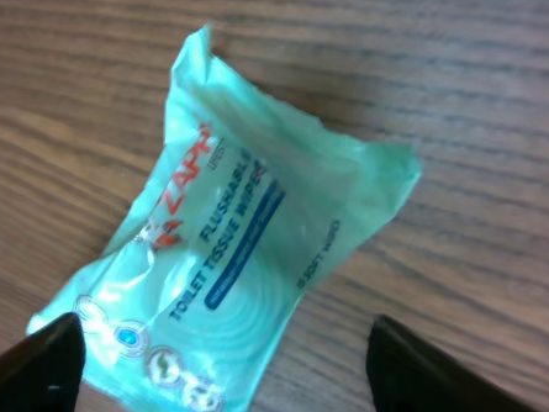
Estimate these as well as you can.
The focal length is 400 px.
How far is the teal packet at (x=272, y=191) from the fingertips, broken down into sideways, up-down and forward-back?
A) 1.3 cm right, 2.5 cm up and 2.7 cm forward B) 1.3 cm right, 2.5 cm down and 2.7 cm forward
A
